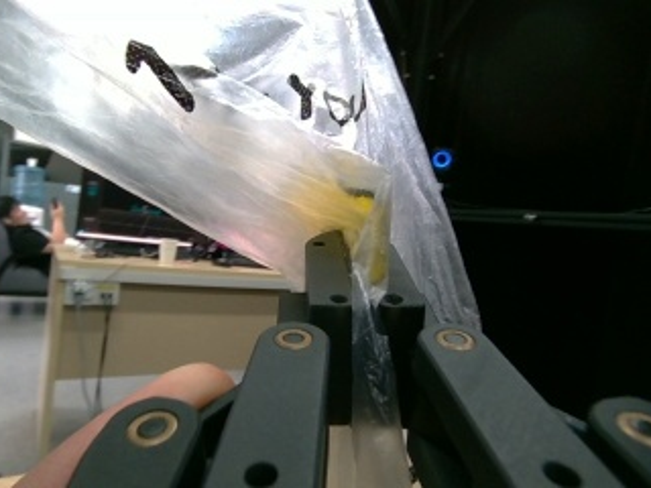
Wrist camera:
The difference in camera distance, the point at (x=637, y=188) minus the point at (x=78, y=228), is -62.0 cm.
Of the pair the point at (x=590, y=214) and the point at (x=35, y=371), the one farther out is the point at (x=35, y=371).
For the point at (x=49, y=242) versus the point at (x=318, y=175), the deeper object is the point at (x=49, y=242).
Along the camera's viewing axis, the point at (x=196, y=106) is 11.3 cm out.
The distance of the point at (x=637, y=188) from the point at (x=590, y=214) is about 11.1 cm.
